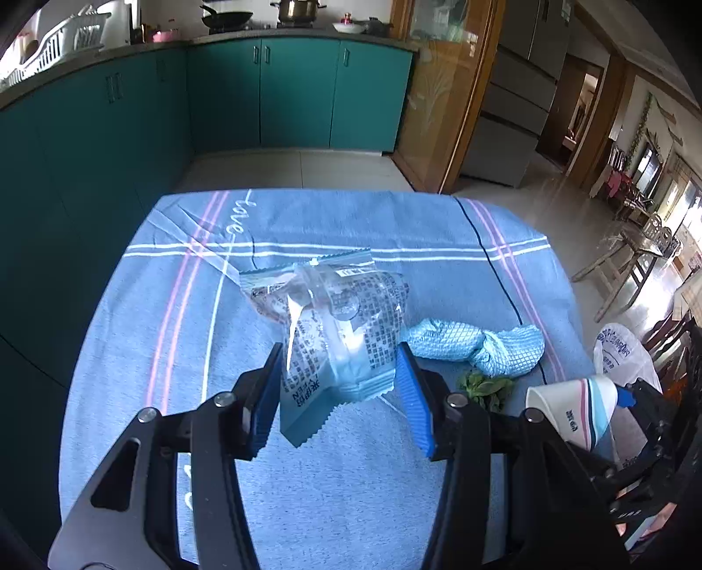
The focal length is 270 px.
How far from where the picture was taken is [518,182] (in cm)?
168.3

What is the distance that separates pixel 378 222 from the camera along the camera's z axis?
0.308 meters

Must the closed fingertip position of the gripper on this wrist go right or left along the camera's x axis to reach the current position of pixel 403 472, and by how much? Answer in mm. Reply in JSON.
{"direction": "right", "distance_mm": 42}

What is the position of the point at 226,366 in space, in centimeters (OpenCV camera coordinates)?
(-8.2, 6.1, 17.7)

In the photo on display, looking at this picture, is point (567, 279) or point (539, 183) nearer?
point (567, 279)

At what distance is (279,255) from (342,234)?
0.073 m

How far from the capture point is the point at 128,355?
0.164 m

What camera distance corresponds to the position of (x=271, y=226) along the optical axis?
28.2 centimetres

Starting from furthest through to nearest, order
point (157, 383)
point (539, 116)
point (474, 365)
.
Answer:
point (539, 116)
point (474, 365)
point (157, 383)

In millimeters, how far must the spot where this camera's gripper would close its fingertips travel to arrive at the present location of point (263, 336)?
88

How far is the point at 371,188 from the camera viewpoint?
134.3 centimetres

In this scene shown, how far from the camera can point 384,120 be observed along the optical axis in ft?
4.734

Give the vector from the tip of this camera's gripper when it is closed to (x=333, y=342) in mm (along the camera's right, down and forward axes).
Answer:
(-2, -11, -24)

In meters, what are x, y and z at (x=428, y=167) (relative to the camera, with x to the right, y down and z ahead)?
(0.458, -0.594, 1.262)

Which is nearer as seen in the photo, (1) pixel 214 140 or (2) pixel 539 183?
(1) pixel 214 140

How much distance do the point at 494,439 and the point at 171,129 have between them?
1.512m

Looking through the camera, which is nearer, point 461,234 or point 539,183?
point 461,234

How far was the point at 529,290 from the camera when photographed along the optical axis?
26.3 cm

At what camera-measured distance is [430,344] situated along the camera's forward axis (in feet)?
0.576

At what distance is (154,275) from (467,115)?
3.928ft

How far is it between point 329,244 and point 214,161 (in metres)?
1.519

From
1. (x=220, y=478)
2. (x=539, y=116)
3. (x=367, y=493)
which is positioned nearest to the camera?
(x=220, y=478)

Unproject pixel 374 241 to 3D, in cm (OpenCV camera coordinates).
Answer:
(3.6, -4.3, 28.3)

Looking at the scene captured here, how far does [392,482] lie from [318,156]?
1663 millimetres

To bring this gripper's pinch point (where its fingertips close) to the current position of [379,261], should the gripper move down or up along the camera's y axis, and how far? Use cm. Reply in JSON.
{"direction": "up", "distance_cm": 5.6}

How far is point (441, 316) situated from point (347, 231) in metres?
0.133

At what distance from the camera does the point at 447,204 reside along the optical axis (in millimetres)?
348
